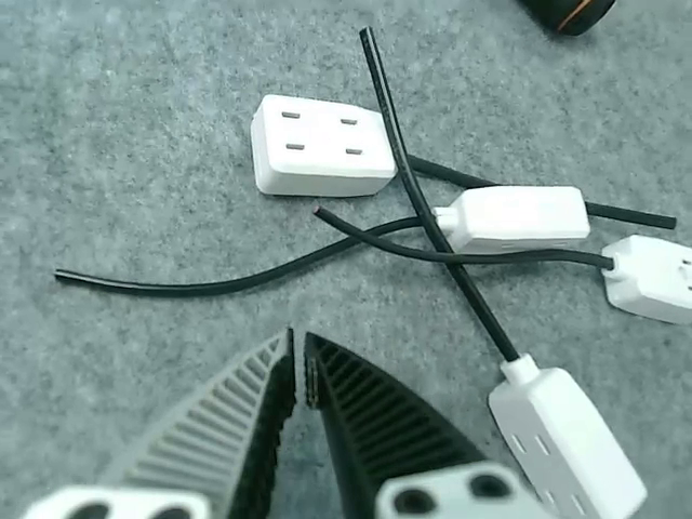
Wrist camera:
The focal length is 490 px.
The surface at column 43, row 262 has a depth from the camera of 14.3 cm.
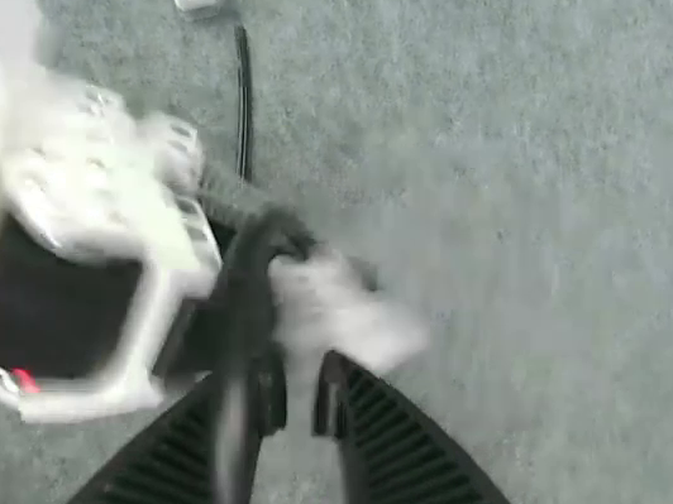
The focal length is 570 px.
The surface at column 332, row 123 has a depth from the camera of 31.2 cm.
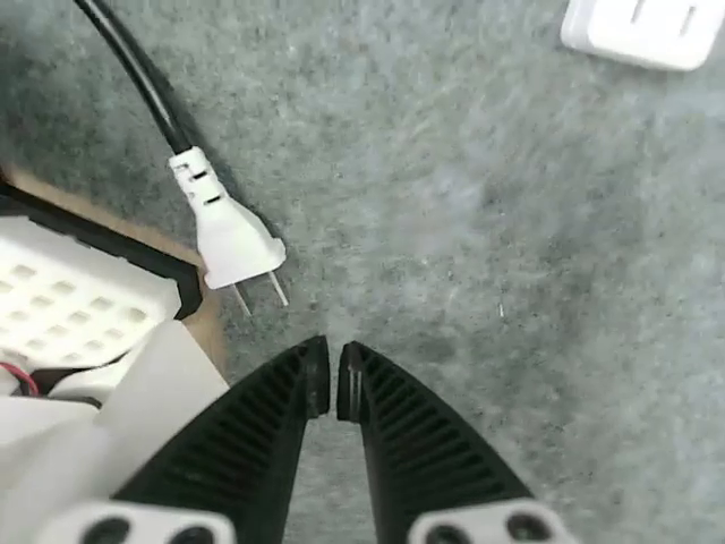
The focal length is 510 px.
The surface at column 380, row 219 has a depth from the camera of 15.5 cm.
